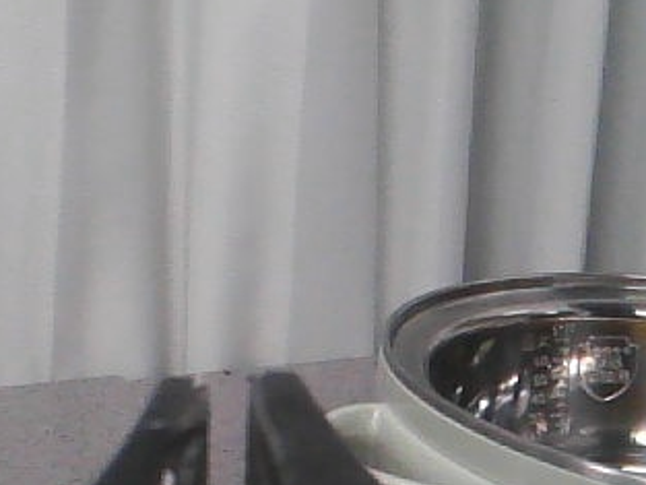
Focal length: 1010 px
(1) Distance of point (580, 221) from the lens, in centimetres? Roughly is fine. Answer in JSON.
Solution: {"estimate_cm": 85}
(2) Point (199, 50) or point (531, 475): which one is farther away from the camera? Answer in JSON.
Solution: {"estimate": "point (199, 50)"}
(3) So how far away from us is point (283, 65) in this picture, in centimetres? Roughly is fine. Answer in JSON.
Solution: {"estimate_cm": 69}
(4) In this picture, how far from the camera is point (172, 98), in centimetres? Roughly is fine. Answer in JSON.
Solution: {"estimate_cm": 69}
(5) If you measured straight from point (172, 98) to point (531, 475) with a ruler, what would you get, in centimetres? Roughly is fine. Answer in JSON.
Solution: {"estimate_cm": 46}
